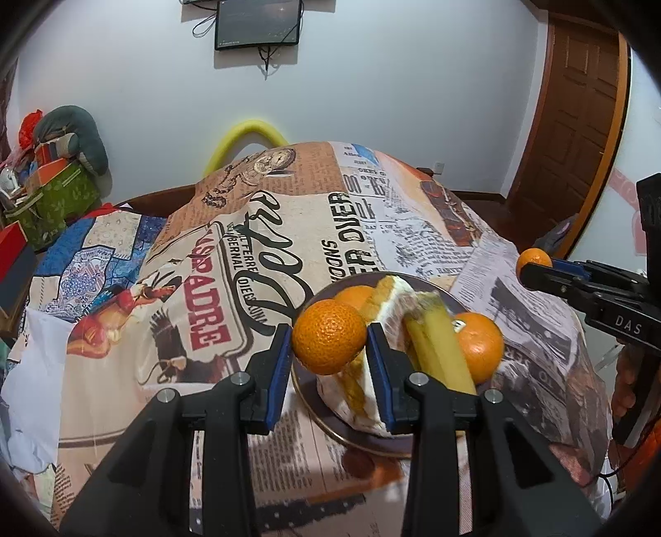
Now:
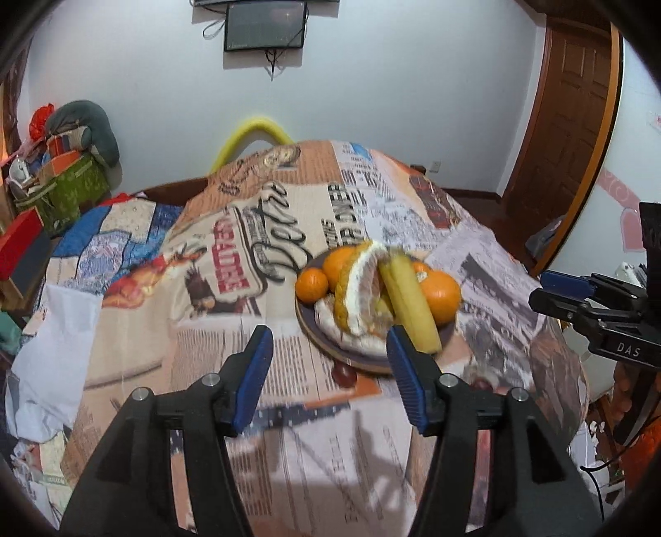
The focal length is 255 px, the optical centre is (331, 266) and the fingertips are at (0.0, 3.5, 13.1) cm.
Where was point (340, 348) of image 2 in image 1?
[351, 428]
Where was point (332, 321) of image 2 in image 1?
[341, 397]
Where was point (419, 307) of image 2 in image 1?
[456, 365]
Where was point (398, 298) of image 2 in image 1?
[429, 356]
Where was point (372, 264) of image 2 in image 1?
[397, 316]
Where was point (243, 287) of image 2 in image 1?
[223, 339]
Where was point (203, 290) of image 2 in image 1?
[173, 342]
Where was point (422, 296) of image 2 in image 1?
[459, 353]
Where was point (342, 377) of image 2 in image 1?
[353, 464]
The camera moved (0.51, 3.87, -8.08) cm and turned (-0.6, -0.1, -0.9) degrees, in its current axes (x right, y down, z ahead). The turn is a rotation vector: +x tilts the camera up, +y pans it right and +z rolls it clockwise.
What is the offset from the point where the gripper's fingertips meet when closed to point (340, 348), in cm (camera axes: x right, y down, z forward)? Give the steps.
In image 1: (351, 428)
Lens distortion: too large to triangulate
Depth by eye: about 24.2 cm
Right of the camera: about 0.8 cm
Down from the camera: about 8.0 cm
From the fingertips = (right, down, depth) - fingertips = (0.8, 8.0, 24.2) - (0.0, 3.5, 13.1) = (0.8, 4.5, 11.1) cm
Would closing now pinch that exact spot? no
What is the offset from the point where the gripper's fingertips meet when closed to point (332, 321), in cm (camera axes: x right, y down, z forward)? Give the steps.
In image 1: (341, 397)
Lens distortion: too large to triangulate
Depth by eye: about 24.5 cm
Right of the camera = (x - centre x) * depth / focal length = (332 - 331) * 24.5 / 255 = 0.1 cm
Down from the camera = (y - centre y) * depth / focal length = (321 - 266) * 24.5 / 255 = 5.3 cm
From the fingertips = (right, down, depth) - fingertips = (0.1, 5.3, 24.5) - (0.0, 3.5, 13.1) = (0.1, 1.8, 11.4) cm
Would closing now pinch that exact spot? no
